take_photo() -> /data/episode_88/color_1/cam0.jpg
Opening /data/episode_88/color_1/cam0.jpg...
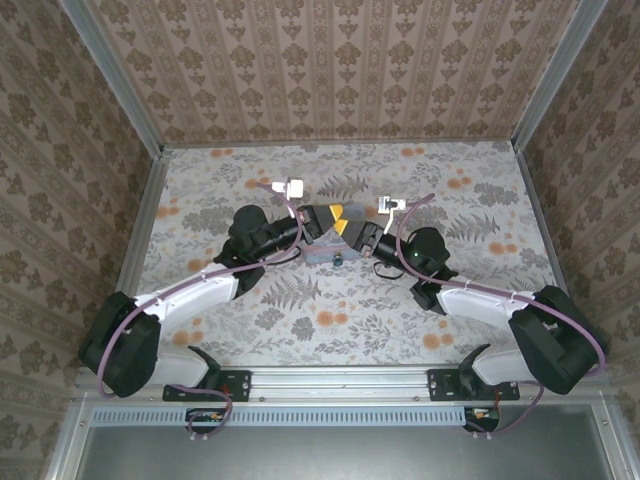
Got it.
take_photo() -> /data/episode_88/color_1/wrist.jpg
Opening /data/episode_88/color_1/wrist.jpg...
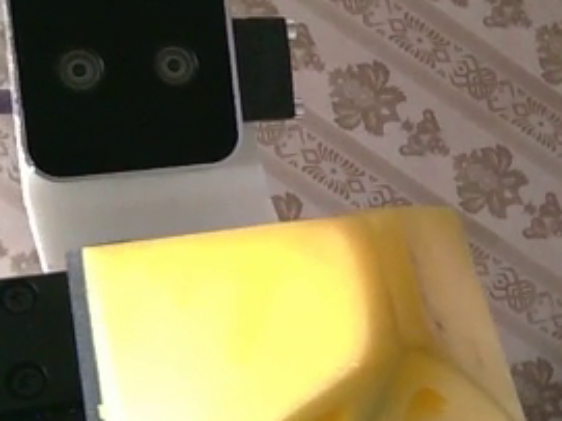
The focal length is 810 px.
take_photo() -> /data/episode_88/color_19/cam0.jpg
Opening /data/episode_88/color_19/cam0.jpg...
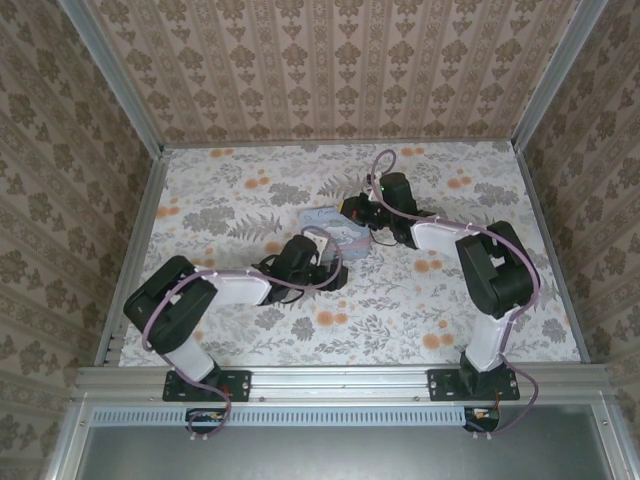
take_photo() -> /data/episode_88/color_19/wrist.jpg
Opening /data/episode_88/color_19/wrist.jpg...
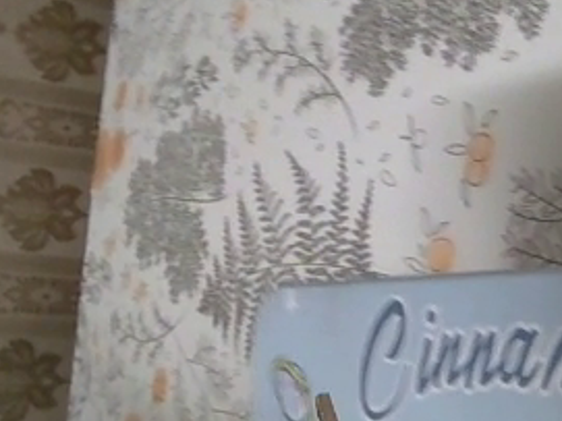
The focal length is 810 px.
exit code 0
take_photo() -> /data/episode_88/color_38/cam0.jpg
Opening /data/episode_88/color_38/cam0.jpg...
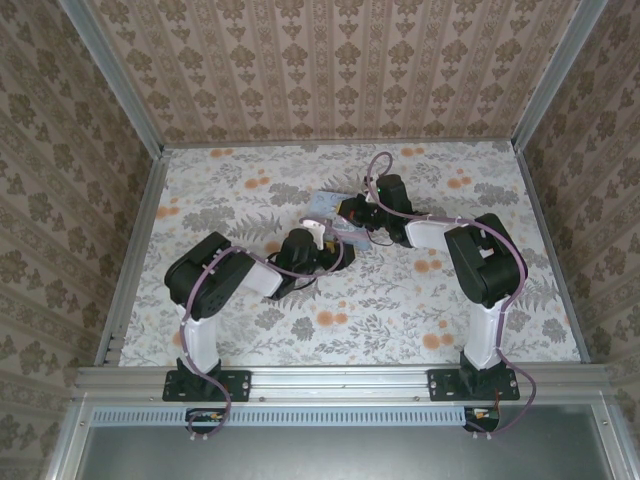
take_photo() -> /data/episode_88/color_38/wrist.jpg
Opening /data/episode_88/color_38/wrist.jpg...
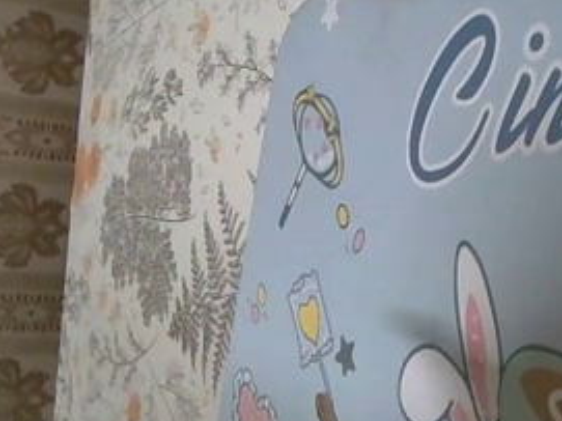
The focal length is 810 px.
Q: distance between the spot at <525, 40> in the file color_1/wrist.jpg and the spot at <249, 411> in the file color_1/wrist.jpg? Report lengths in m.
Around 0.709 metres

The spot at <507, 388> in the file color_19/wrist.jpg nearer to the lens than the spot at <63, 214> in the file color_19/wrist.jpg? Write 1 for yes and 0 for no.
1

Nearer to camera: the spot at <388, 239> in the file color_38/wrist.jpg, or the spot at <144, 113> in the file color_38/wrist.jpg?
The spot at <388, 239> in the file color_38/wrist.jpg

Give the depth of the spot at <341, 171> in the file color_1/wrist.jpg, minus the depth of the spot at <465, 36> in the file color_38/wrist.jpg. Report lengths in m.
0.610 metres

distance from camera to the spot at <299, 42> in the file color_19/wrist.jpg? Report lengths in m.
Around 0.358 metres

